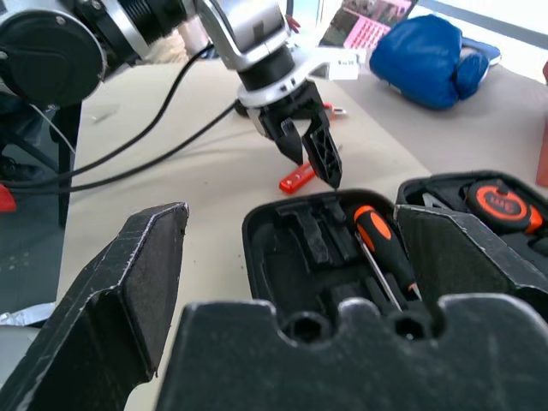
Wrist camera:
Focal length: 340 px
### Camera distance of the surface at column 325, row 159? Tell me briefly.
Looks like 32.1 cm.

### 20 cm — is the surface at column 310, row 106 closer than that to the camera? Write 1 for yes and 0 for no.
0

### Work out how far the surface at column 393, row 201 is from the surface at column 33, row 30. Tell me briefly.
Close to 33.0 cm.

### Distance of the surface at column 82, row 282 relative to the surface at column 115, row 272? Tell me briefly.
Just about 0.6 cm.

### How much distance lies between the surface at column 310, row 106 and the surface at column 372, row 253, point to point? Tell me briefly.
approx 14.1 cm

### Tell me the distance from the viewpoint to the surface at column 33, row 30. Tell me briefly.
I'd estimate 21.3 cm.

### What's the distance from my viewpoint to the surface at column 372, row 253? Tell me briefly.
Close to 28.0 cm.

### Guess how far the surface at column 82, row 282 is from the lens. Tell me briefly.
It's roughly 5.9 cm from the lens.

